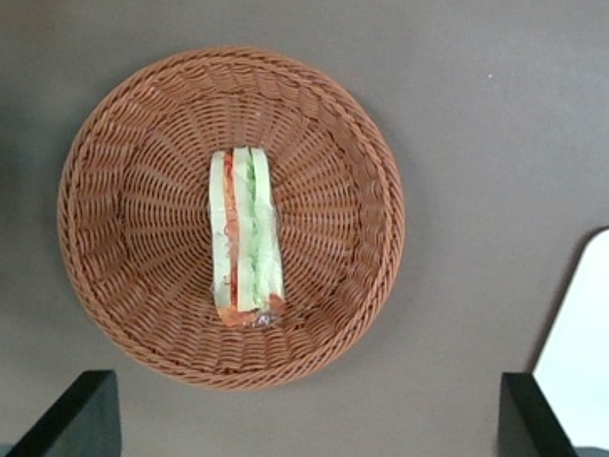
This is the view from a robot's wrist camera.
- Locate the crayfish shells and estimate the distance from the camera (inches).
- I can't tell, because I don't see any crayfish shells.
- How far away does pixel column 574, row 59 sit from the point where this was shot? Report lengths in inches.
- I'd estimate 21.7 inches.
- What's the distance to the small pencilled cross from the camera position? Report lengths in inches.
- I don't see any small pencilled cross in this image.
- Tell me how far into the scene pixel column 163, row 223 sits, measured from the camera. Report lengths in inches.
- 23.7 inches from the camera.
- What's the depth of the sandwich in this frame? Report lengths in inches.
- Looks like 20.4 inches.
